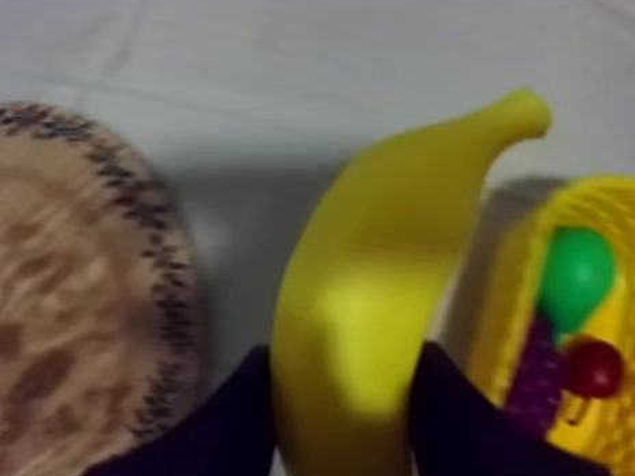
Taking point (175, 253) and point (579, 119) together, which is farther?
point (579, 119)

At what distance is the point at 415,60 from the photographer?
14.77 inches

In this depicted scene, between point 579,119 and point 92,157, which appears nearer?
point 92,157

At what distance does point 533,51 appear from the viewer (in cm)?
38.9

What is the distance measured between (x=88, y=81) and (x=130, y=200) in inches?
3.90

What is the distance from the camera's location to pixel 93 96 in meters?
0.345

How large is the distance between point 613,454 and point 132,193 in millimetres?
393

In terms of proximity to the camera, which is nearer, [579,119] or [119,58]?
[119,58]

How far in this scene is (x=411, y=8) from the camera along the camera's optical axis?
14.95 inches

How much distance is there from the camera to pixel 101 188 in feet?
1.085

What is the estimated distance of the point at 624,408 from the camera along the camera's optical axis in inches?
13.58

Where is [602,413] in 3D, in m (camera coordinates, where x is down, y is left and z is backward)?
(0.139, -0.221, -0.357)

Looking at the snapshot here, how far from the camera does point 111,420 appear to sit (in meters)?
0.318

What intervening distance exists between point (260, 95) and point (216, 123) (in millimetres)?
36

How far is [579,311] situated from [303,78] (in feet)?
0.816

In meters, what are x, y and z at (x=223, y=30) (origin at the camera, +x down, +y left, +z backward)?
(-0.149, 0.070, -0.361)

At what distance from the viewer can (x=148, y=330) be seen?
32.7cm

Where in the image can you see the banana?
(363, 296)
